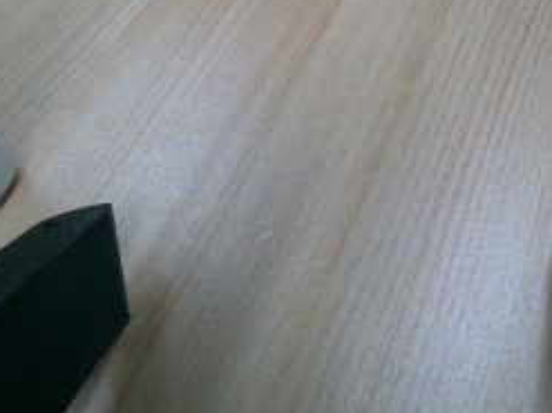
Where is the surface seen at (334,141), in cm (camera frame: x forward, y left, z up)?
(11.4, -1.4, 1.5)

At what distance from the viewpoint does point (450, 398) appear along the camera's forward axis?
88 millimetres

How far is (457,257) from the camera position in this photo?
0.100 metres

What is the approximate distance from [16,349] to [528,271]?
93mm

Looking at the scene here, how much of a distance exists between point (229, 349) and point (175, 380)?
11 millimetres

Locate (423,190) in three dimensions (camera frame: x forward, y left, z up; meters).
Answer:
(0.107, -0.034, 0.004)

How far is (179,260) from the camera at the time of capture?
104 mm

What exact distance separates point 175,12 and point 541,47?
0.099 m

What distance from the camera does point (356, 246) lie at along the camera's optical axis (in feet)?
0.336

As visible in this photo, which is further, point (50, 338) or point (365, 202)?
point (365, 202)

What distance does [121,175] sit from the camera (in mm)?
114

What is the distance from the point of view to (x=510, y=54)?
0.123m

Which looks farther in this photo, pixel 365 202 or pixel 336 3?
pixel 336 3

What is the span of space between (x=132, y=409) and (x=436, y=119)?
92 mm

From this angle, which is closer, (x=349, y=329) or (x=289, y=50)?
(x=349, y=329)

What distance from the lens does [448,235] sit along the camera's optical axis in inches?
4.02

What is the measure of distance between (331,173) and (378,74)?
0.031 m

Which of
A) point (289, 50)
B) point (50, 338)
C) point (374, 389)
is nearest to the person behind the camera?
point (50, 338)

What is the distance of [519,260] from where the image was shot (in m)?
0.099

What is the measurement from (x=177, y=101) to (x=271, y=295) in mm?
55

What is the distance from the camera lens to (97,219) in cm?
8.1

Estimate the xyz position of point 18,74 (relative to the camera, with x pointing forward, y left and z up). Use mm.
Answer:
(129, 65, 33)

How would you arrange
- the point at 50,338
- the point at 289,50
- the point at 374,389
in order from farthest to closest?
1. the point at 289,50
2. the point at 374,389
3. the point at 50,338
